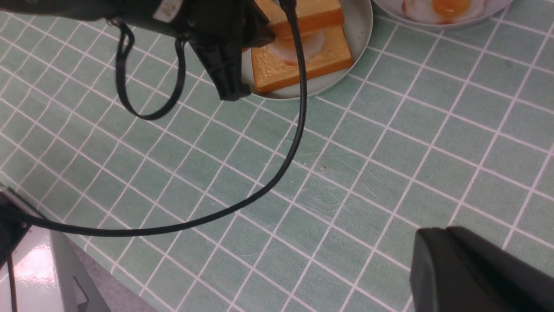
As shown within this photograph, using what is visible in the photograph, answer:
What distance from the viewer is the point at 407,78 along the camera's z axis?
1.414ft

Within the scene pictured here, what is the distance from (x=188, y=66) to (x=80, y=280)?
0.325 meters

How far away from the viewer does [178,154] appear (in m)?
0.482

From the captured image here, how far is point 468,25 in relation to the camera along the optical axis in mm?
427

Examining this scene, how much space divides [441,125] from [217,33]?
241mm

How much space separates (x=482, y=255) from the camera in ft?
0.307

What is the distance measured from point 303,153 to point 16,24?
0.565 m

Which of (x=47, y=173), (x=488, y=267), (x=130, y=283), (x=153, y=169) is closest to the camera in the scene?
(x=488, y=267)

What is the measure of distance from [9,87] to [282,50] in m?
0.455

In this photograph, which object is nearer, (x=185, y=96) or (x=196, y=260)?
(x=196, y=260)

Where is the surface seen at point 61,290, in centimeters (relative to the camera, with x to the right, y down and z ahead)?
(-28.2, 16.0, 49.6)

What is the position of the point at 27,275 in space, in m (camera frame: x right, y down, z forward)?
(-0.327, 0.143, 0.500)

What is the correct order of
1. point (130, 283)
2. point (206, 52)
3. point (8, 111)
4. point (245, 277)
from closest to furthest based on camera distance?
point (206, 52)
point (245, 277)
point (130, 283)
point (8, 111)

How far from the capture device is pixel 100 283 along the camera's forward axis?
1.839ft

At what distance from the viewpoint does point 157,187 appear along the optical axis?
1.556 ft

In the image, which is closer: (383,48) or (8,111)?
(383,48)

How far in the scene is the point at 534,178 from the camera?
14.34 inches

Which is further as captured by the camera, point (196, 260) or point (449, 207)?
point (196, 260)

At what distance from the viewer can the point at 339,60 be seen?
0.435 m

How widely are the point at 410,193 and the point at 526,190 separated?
0.331ft

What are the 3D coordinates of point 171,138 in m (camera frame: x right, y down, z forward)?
(-0.142, -0.030, 0.492)

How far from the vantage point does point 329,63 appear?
1.438 feet

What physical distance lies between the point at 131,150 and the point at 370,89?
0.306m
